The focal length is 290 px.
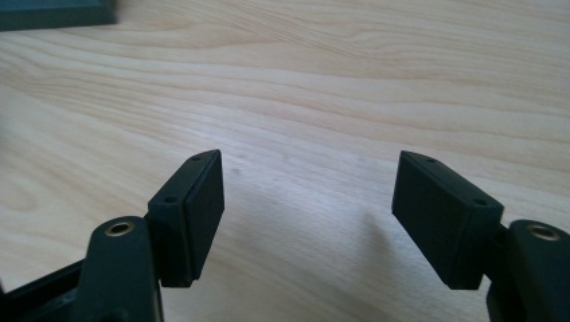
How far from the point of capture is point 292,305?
0.329 ft

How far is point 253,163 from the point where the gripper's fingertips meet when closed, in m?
0.028

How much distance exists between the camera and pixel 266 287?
10.3 cm

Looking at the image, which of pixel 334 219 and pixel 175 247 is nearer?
pixel 175 247

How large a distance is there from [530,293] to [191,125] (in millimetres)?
131

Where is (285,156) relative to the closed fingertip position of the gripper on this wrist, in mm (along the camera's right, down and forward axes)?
(-8, -9, 18)

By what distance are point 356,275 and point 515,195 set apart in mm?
75

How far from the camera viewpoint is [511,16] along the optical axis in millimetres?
174

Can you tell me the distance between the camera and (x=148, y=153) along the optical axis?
0.435 feet

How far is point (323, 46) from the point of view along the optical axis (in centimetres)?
16.5

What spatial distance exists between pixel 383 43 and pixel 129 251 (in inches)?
6.38

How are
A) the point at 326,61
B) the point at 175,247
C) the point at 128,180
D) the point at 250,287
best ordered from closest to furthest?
the point at 175,247, the point at 250,287, the point at 128,180, the point at 326,61

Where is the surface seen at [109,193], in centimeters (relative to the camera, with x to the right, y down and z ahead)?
(-7.4, 1.4, 12.3)

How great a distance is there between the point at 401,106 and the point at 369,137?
2.6cm

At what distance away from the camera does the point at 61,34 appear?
0.583 feet

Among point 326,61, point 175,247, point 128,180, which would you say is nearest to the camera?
point 175,247

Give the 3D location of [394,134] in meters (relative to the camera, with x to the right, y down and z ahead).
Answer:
(0.050, -0.012, 0.134)

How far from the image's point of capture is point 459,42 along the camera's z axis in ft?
0.538

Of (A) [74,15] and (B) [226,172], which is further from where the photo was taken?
(A) [74,15]

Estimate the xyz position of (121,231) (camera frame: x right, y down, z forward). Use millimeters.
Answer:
(-36, 16, 64)

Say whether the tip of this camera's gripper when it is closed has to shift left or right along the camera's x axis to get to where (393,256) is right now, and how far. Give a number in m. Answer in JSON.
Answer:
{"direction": "right", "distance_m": 0.031}

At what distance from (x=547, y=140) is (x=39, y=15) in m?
0.279

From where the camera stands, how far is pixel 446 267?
7.0cm

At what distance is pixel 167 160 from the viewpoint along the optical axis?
0.131 meters

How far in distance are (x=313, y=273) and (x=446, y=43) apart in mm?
146

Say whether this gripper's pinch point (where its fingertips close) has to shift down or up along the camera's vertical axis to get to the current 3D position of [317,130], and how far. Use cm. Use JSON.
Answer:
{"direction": "up", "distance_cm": 2.0}

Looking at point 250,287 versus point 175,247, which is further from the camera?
point 250,287
